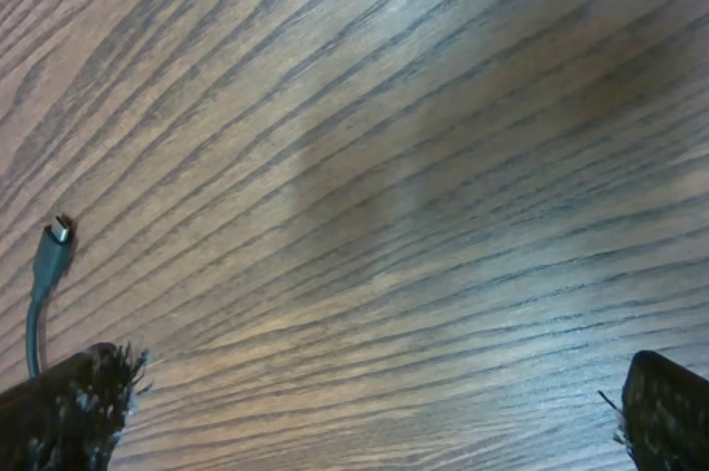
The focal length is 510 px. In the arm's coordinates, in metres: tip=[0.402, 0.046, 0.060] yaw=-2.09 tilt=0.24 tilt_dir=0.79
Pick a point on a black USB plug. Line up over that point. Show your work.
Black USB plug: pixel (51, 261)
Where the gripper would land: (434, 228)
Gap right in the picture ~ -0.155 m
Gap up in the picture ~ -0.033 m
Picture right, in the arm's axes = (cos(yaw), sin(yaw)) = (cos(-2.09), sin(-2.09)) = (-0.496, -0.868)
Picture up, in the arm's axes = (-sin(yaw), cos(yaw)) = (0.868, -0.496)
Move = gap right * picture right + gap up * picture up = -0.155 * (-0.496, -0.868) + (-0.033) * (0.868, -0.496) = (0.048, 0.151) m
Goal = tip + move = (0.402, 0.046) + (0.048, 0.151) = (0.450, 0.197) m
Distance to move = sqrt(0.048**2 + 0.151**2) = 0.158 m
Lined up already (within 0.02 m)? 0.158 >= 0.02, so no
